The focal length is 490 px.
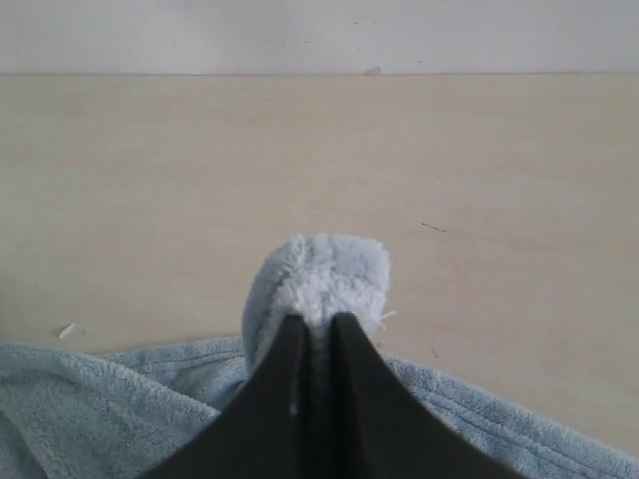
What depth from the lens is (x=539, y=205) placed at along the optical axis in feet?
1.364

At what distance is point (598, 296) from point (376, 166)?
0.223 m

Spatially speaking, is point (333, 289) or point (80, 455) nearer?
point (333, 289)

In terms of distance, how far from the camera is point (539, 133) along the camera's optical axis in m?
0.478

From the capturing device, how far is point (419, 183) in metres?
0.460

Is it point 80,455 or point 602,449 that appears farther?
point 80,455

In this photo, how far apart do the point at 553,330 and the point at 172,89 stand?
0.558 metres

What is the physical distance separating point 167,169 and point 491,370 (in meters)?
0.394

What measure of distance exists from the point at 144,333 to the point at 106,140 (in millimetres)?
318

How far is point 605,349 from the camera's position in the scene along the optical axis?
322 millimetres

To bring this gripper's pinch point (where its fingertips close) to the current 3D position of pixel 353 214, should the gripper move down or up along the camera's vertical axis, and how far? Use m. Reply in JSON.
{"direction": "up", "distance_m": 0.037}

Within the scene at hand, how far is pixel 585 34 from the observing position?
488mm

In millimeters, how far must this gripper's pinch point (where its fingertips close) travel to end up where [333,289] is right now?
15

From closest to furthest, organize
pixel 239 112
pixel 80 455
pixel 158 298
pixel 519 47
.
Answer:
pixel 80 455 → pixel 158 298 → pixel 519 47 → pixel 239 112

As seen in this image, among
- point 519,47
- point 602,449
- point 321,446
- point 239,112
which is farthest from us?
point 239,112

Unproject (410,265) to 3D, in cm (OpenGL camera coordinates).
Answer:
(7.5, -3.8, -39.5)

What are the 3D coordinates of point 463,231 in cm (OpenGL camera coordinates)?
(12.2, -1.0, -41.1)

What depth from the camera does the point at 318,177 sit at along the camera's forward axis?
49.4 centimetres

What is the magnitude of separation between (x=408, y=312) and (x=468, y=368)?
58 millimetres

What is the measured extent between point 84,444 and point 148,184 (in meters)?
0.282

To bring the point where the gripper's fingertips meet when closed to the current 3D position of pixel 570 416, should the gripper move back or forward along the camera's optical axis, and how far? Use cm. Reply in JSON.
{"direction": "forward", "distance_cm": 17.8}

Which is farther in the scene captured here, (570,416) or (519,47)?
(519,47)

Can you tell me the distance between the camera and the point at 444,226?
41.8 centimetres

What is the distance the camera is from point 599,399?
30.2 centimetres

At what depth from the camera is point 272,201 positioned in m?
0.482

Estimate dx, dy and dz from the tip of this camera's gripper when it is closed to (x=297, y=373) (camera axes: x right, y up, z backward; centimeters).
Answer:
(-0.3, 0.5, 3.3)

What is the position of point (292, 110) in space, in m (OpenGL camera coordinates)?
(-0.030, 0.130, -0.588)
